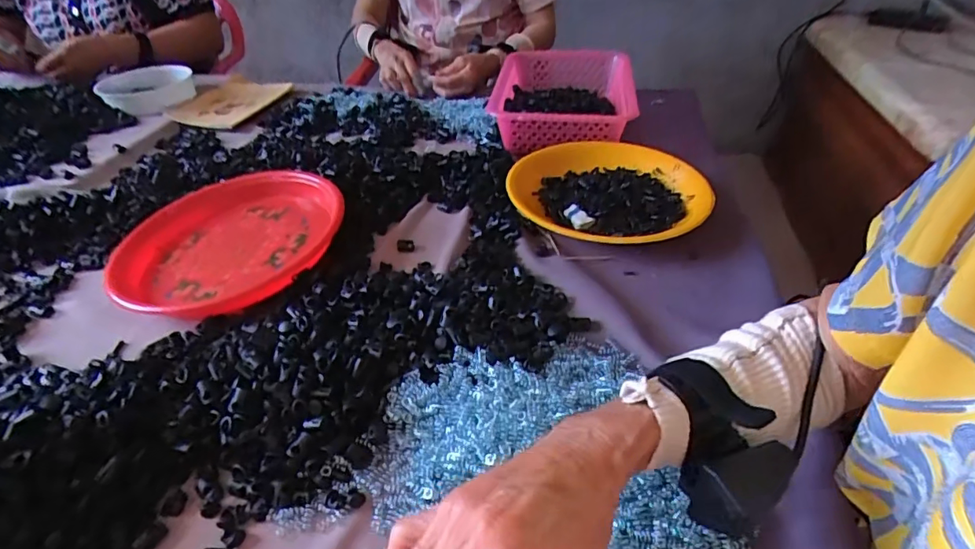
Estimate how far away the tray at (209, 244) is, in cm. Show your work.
Opposite edges: (105, 291), (344, 201)
True span ≈ 29.5 cm
Span in pixels = sqrt((344 - 105)^2 + (291 - 201)^2) = 255 px
Focal length ≈ 510 px
Depth = focal length * true span / span in pixels = 510 * 29.5 / 255 = 59.0 cm
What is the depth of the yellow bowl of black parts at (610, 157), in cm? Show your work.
Opposite edges: (505, 188), (715, 198)
True span ≈ 26.6 cm
Span in pixels = sqrt((715 - 505)^2 + (198 - 188)^2) = 210 px
Depth = focal length * true span / span in pixels = 510 * 26.6 / 210 = 64.6 cm
